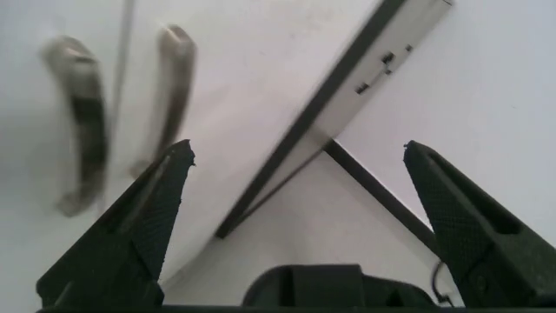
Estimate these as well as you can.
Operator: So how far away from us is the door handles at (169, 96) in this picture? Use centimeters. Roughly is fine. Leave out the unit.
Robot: 14
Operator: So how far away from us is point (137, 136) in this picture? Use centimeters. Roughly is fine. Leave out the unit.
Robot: 14
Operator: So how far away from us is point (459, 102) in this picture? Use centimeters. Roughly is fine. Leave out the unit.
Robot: 85
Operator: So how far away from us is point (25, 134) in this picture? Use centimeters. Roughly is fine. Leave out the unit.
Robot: 9
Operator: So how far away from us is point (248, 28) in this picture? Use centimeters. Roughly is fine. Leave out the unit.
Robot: 18
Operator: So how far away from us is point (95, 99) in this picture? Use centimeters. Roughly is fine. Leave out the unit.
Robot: 11
